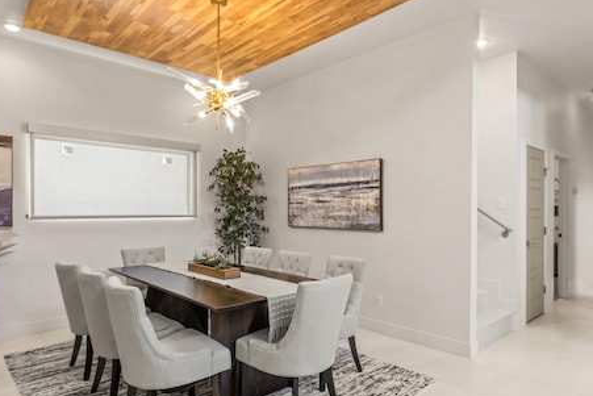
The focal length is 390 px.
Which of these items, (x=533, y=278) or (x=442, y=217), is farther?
(x=533, y=278)

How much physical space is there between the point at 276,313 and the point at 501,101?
3628mm

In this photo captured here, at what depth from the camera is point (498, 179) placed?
4.38 metres

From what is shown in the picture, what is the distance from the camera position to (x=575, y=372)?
120 inches

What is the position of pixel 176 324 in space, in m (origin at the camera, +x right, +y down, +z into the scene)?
(-0.89, 0.95, 2.95)

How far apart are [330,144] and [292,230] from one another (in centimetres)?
135

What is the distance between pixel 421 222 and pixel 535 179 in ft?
6.69

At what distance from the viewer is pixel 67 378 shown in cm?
318

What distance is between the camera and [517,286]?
4253mm

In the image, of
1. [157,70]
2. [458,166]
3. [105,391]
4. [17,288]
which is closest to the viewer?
[105,391]

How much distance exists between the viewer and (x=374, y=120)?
435 centimetres

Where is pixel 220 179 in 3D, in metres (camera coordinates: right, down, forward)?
(-1.06, -0.25, 5.57)

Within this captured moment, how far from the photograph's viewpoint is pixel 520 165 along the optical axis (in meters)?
4.36

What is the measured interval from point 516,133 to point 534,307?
87.0 inches

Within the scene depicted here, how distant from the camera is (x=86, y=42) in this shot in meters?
4.39

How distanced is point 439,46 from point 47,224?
15.1 ft

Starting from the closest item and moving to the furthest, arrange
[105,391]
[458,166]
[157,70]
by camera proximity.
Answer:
[105,391], [458,166], [157,70]

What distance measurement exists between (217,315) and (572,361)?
3163 mm

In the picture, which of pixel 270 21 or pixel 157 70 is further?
pixel 157 70

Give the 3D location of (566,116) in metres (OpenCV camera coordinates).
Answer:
(4.03, -1.21, 5.59)

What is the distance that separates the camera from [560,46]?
4.12m

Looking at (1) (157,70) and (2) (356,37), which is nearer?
(2) (356,37)

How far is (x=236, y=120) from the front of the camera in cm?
617
